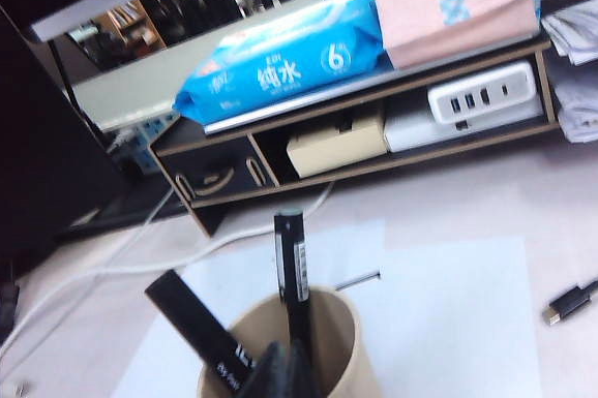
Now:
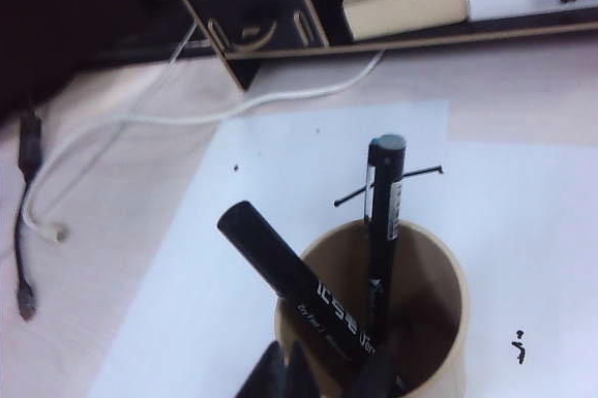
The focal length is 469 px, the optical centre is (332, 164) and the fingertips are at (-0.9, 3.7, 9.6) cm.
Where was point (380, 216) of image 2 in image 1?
[290, 281]
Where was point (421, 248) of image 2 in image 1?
[334, 312]
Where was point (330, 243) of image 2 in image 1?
[253, 318]
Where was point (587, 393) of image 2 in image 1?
out of view
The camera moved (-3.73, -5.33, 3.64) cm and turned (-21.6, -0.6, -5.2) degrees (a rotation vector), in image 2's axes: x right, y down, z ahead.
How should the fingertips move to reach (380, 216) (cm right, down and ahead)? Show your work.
Match in image 1: (290, 281)
Lens distortion: small
Without the rotation = (290, 281) rotated by (21.6, 0.6, 5.2) degrees = (294, 98)
Shift in y = 98 − 216 = -118 px
Pixels from centre = 98 − 164 = -66 px
Depth = (focal length × move down − pixels from centre × move ahead) / shift = (469 × (-5.33) − (-66) × 3.64) / (-118) = (-2499.77 − (-240.24)) / (-118) = -2259.53 / (-118) = 19.1 cm
Right of the camera = (x − centre x) × depth / focal length = (380 − 332) × 19.1 / 469 = 2.0 cm
Down from the camera = (y − centre y) × depth / focal length = (216 − 164) × 19.1 / 469 = 2.1 cm
Offset = (right, down, depth) − fingertips = (2.0, 2.1, 19.1) − (-0.9, 3.7, 9.6) = (2.9, -1.6, 9.5) cm
If I closed now, would that point be between the fingertips? no
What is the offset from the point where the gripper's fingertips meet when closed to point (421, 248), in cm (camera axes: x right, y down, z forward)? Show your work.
Match in image 1: (334, 312)
Lens distortion: small
Without the rotation = (334, 312) rotated by (21.6, 0.6, 5.2) degrees = (334, 131)
Shift in y = 131 − 248 = -117 px
Pixels from centre = 131 − 164 = -33 px
Depth = (focal length × move down − pixels from centre × move ahead) / shift = (469 × (-5.33) − (-33) × 3.64) / (-117) = (-2499.77 − (-120.12)) / (-117) = -2379.65 / (-117) = 20.3 cm
Right of the camera = (x − centre x) × depth / focal length = (421 − 332) × 20.3 / 469 = 3.9 cm
Down from the camera = (y − centre y) × depth / focal length = (248 − 164) × 20.3 / 469 = 3.6 cm
Offset = (right, down, depth) − fingertips = (3.9, 3.6, 20.3) − (-0.9, 3.7, 9.6) = (4.8, -0.1, 10.7) cm
If I closed now, would that point be between the fingertips? no
